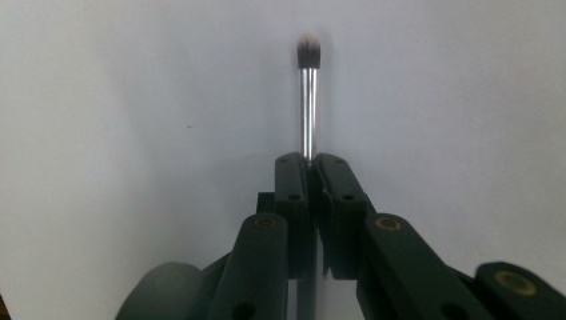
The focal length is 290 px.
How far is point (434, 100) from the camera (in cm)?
10.4
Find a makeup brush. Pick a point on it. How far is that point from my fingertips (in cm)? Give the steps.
Where the fingertips would meet: pixel (305, 176), depth ≈ 11.2 cm
Makeup brush: pixel (309, 43), depth ≈ 10.1 cm
Ahead = object depth - fingertip depth = 10.1 - 11.2 = -1.1 cm
Right of the fingertips ≈ 0.0 cm
Down from the fingertips ≈ -4.7 cm
Total distance = √(ahead² + right² + down²) = √((-1.1)² + 0.0² + (-4.7)²) = 4.8 cm
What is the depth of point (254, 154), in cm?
11.0
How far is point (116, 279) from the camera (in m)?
0.12
